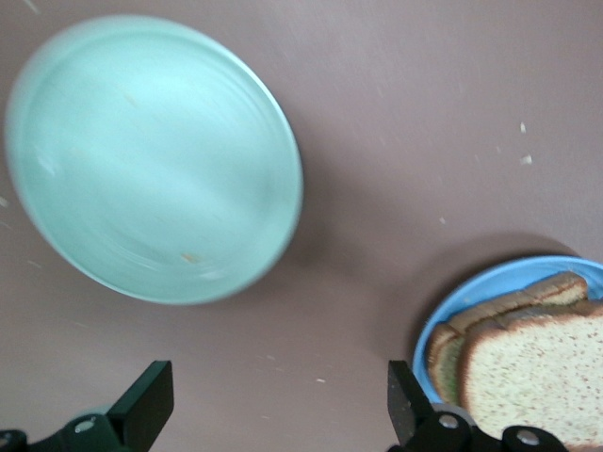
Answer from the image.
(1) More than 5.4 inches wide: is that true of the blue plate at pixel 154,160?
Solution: yes
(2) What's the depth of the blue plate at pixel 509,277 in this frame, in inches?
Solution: About 11.7 inches.
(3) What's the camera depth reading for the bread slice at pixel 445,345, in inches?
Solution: Approximately 11.9 inches.
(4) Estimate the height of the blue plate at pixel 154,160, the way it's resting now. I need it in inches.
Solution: Its top is 0.7 inches up.
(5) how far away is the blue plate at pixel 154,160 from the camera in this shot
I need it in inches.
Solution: About 10.6 inches.
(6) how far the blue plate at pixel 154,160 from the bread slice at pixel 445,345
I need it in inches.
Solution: About 10.8 inches, straight-line.
